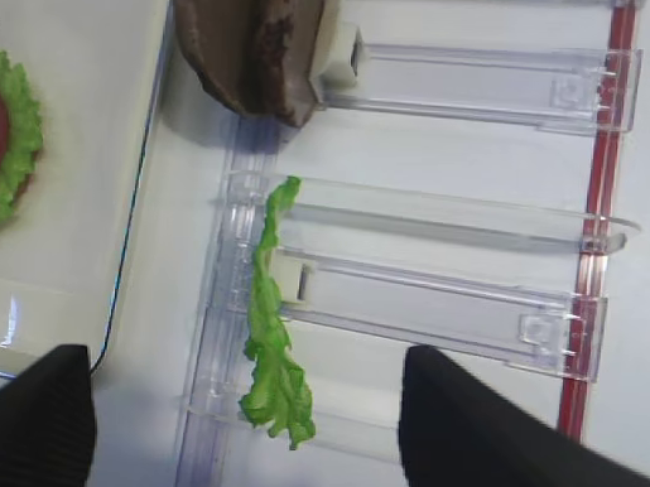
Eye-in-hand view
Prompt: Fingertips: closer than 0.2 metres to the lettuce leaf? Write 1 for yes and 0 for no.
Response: 1

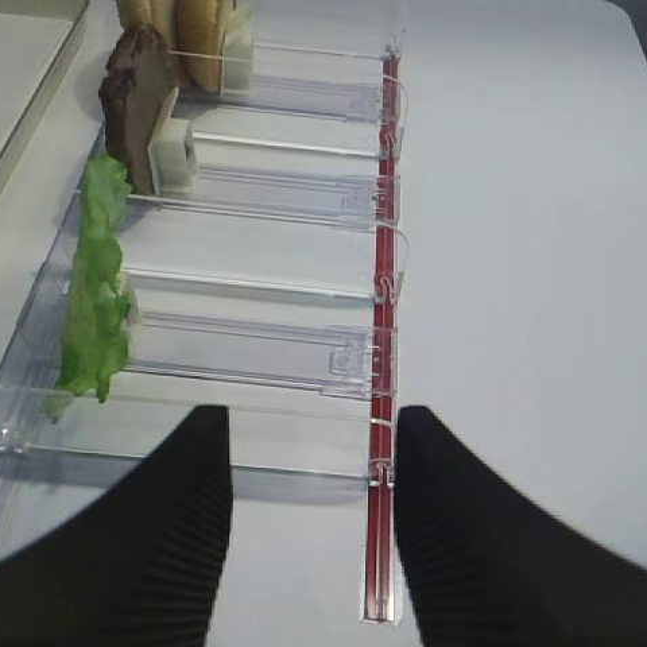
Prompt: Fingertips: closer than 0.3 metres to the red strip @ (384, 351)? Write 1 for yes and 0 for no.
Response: 1

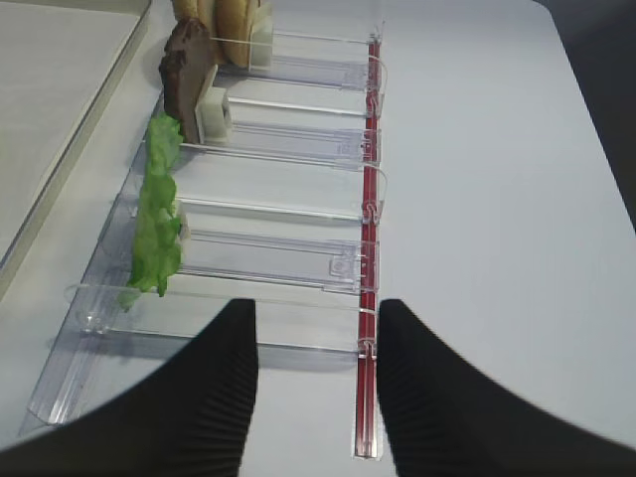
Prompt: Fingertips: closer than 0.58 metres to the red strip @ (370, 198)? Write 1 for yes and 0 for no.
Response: 1

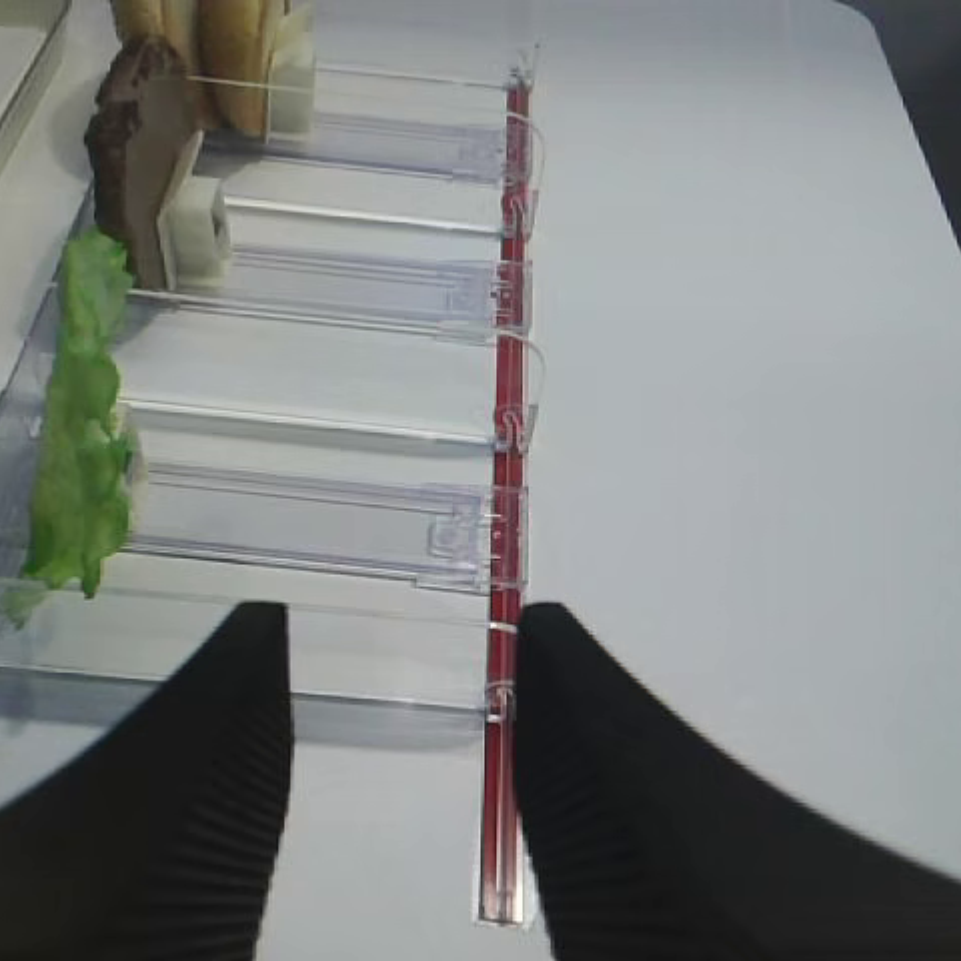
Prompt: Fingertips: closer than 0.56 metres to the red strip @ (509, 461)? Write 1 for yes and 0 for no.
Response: 1

